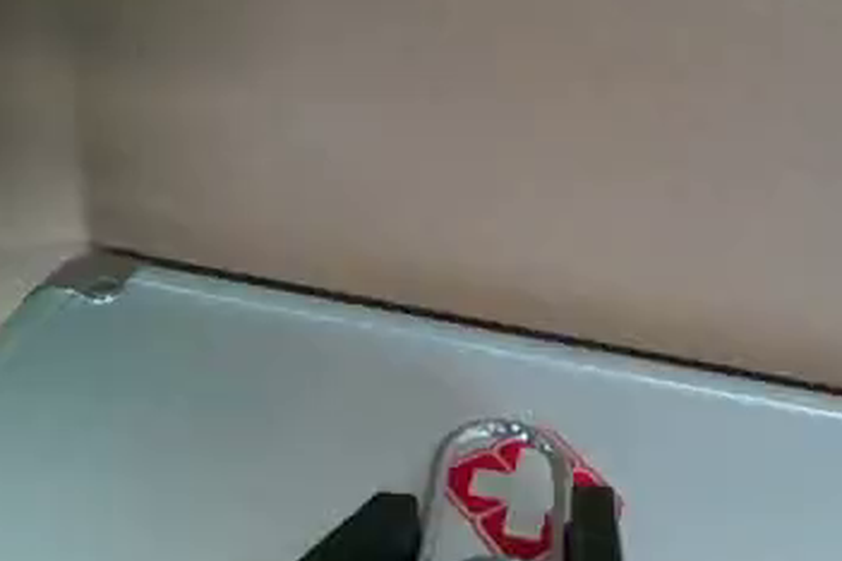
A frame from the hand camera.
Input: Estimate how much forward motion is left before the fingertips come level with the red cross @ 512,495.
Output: 0.7 inches
